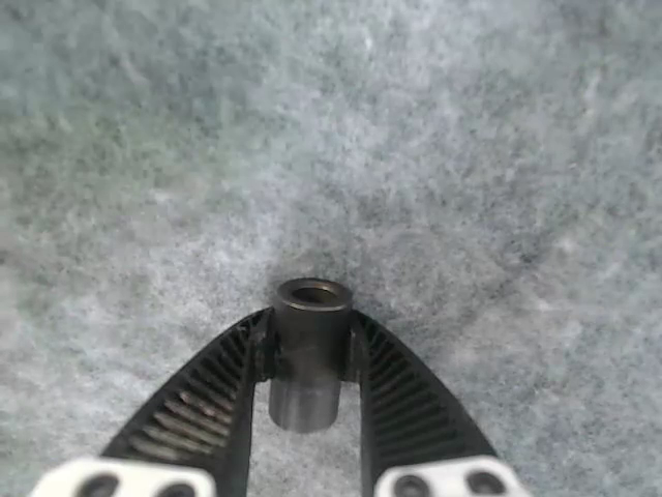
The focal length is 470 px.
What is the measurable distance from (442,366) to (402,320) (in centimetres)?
1.8

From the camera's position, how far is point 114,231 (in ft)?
0.37

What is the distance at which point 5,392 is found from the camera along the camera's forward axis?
0.13 m

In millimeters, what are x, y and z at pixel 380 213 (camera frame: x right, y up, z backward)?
(10, 9, -112)

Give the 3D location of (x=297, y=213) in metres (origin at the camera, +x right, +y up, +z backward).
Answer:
(-0.010, 0.009, -0.112)

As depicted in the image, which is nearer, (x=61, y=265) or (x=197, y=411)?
(x=197, y=411)

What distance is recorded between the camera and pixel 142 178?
10.9cm

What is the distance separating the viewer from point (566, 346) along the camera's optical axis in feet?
0.41

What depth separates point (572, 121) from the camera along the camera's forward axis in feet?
0.34

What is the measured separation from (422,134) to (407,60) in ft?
0.05

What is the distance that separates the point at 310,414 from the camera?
115 mm

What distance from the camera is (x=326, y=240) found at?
115mm

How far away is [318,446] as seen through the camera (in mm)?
134

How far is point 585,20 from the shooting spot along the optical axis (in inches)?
3.86

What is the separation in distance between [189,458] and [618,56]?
116mm

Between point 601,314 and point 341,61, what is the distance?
0.09 meters

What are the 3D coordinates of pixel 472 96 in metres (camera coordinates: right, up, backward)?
(0.029, 0.034, -0.103)

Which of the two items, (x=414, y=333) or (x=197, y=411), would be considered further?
(x=414, y=333)

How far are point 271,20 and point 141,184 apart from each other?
0.05 metres

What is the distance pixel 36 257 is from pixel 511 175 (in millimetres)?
116

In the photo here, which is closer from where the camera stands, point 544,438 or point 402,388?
point 402,388
